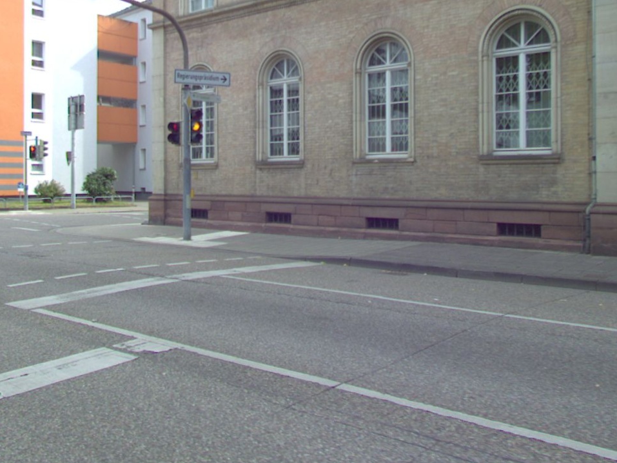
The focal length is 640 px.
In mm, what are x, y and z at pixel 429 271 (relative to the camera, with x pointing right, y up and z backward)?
(1942, -607, -10734)

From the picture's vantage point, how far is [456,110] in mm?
13465

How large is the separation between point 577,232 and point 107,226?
13.7m

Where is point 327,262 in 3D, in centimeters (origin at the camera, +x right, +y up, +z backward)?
(33, -53, -1192)

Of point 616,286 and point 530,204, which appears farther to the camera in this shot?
point 530,204

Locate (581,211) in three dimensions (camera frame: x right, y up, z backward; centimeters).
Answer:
(492, 37, -1212)

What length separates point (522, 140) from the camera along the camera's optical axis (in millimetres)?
12959

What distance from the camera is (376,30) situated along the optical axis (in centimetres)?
1439

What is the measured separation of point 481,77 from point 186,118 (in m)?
8.89

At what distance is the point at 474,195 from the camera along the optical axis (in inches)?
527

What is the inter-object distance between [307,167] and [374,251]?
402 centimetres

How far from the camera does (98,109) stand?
38338mm

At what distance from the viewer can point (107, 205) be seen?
3260 centimetres

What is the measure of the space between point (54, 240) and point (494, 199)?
10.2 meters

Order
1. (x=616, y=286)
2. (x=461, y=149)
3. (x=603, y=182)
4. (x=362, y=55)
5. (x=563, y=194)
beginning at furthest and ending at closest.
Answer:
(x=362, y=55) > (x=461, y=149) > (x=563, y=194) > (x=603, y=182) > (x=616, y=286)

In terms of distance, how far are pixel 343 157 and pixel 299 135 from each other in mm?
1373

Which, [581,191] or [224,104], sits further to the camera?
[224,104]

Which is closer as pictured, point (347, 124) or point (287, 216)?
point (347, 124)

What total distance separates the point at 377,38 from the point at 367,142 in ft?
7.59

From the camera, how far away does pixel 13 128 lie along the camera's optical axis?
32.3 metres

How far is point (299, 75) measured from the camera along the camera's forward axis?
15.7 metres

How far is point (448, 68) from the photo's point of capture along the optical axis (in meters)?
13.5

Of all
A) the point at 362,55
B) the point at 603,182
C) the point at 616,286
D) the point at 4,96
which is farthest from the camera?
the point at 4,96
